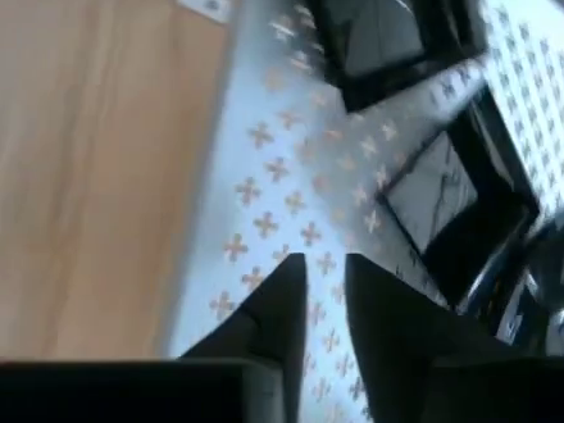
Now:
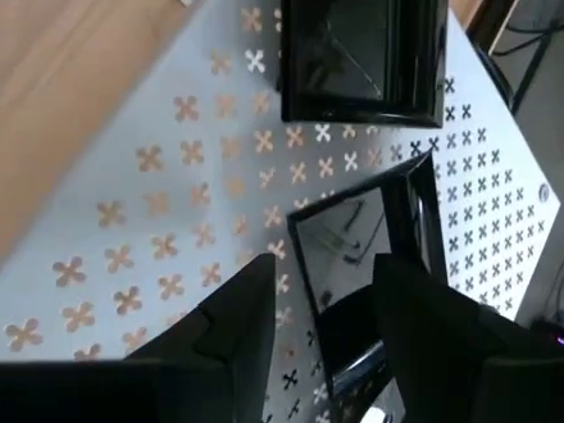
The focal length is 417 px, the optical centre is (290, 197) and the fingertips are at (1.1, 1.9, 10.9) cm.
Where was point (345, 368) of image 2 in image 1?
[467, 293]
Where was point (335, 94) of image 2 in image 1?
[381, 65]
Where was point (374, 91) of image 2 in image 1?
[415, 44]
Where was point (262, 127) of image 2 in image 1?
[326, 121]
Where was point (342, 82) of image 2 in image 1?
[384, 51]
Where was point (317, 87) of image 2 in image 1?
[364, 67]
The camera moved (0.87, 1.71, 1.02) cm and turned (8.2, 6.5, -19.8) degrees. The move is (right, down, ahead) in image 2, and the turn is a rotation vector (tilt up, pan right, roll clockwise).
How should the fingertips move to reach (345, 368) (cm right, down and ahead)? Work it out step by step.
In image 1: (467, 293)
Lens distortion: small
With the camera's turn undone = (467, 293) rotated by (-8.2, -6.5, 19.8) degrees = (369, 401)
Parallax in y = 401 - 368 = 33 px
Pixels from centre = 401 - 197 = 204 px
Depth = (focal length * move down - pixels from centre * move ahead) / parallax = (417 * 1.71 - 204 * 1.02) / 33 = (713.07 - 208.08) / 33 = 504.99 / 33 = 15.3 cm
Right of the camera = (x - centre x) * depth / focal length = (345 - 290) * 15.3 / 417 = 2.0 cm
Down from the camera = (y - centre y) * depth / focal length = (368 - 197) * 15.3 / 417 = 6.3 cm
From the fingertips = (right, down, depth) - fingertips = (2.0, 6.3, 15.3) - (1.1, 1.9, 10.9) = (0.9, 4.4, 4.4) cm
Would the fingertips close on that exact spot? no
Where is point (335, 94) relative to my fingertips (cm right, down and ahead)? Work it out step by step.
In image 1: (381, 65)
Lens distortion: small
With the camera's turn undone = (381, 65) rotated by (-8.2, -6.5, 19.8) degrees = (359, 158)
Parallax in y = 158 - 94 = 64 px
Pixels from centre = 158 - 197 = -39 px
Depth = (focal length * move down - pixels from centre * move ahead) / parallax = (417 * 1.71 - (-39) * 1.02) / 64 = (713.07 - (-39.78)) / 64 = 752.85 / 64 = 11.8 cm
Right of the camera = (x - centre x) * depth / focal length = (335 - 290) * 11.8 / 417 = 1.3 cm
Down from the camera = (y - centre y) * depth / focal length = (94 - 197) * 11.8 / 417 = -2.9 cm
From the fingertips = (right, down, depth) - fingertips = (1.3, -2.9, 11.8) - (1.1, 1.9, 10.9) = (0.2, -4.8, 0.9) cm
Would the fingertips close on that exact spot? no
